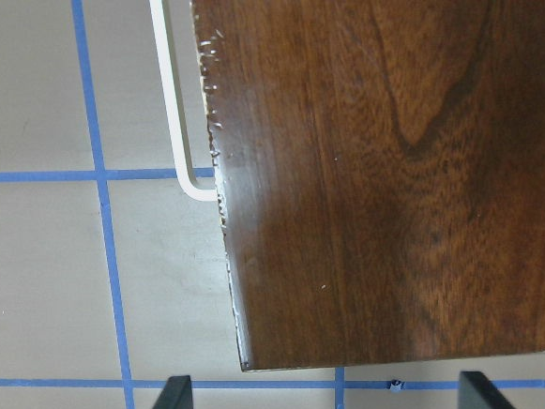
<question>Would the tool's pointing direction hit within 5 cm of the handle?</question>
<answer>no</answer>
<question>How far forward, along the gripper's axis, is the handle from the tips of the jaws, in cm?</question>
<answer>12.8 cm</answer>
